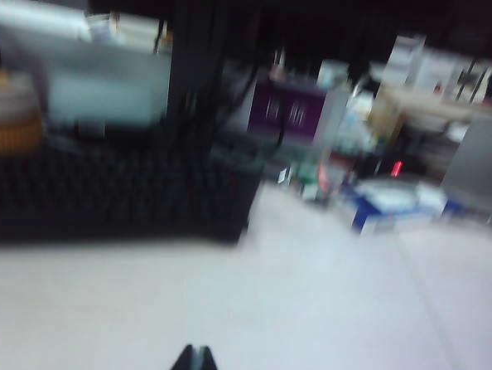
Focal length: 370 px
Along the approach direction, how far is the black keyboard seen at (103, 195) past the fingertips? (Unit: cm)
32.6 centimeters
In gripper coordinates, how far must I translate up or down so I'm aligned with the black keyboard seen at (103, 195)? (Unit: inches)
5.2 inches down
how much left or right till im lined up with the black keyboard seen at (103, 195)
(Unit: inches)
5.8 inches left
